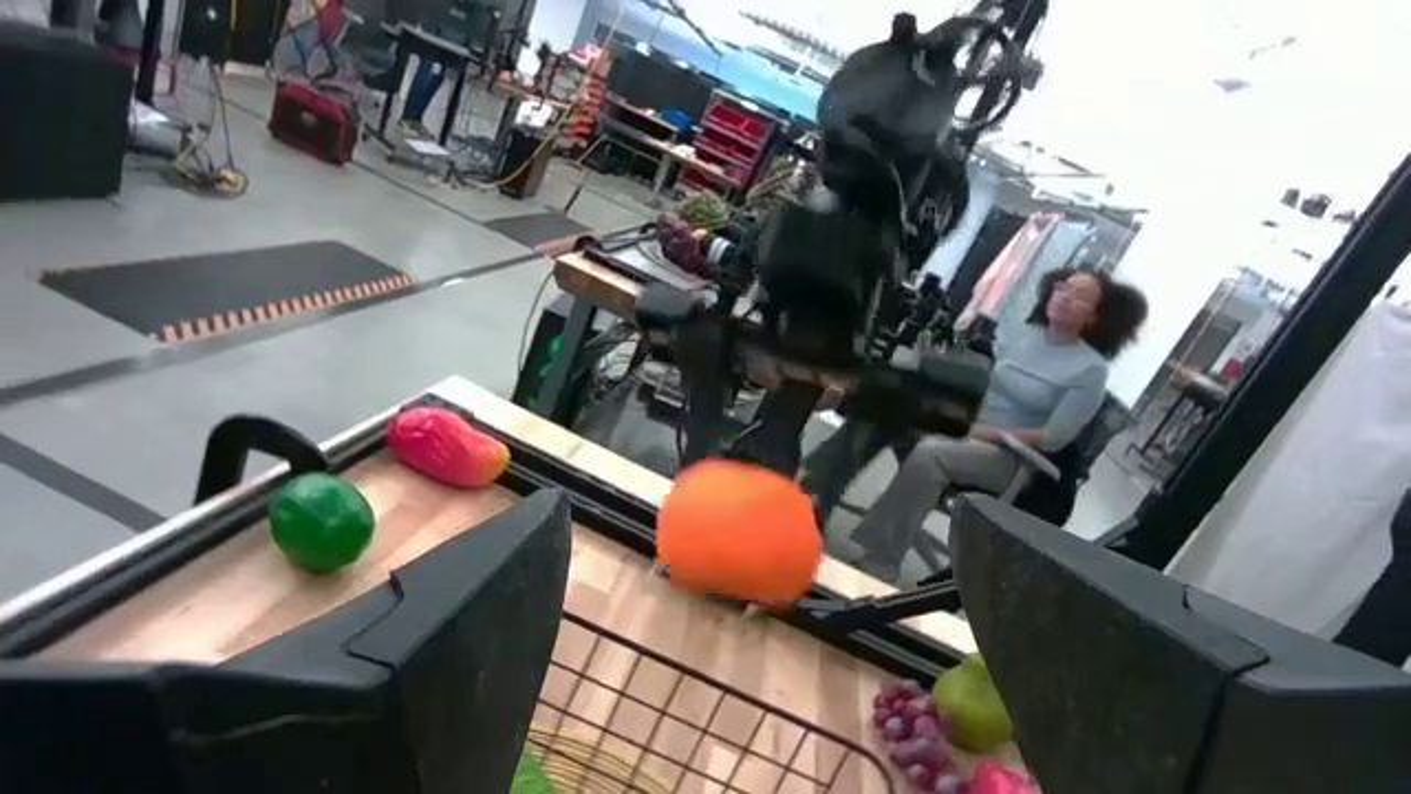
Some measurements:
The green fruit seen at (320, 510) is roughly eight centimetres across.
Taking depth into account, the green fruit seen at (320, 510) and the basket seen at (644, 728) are thirty centimetres apart.
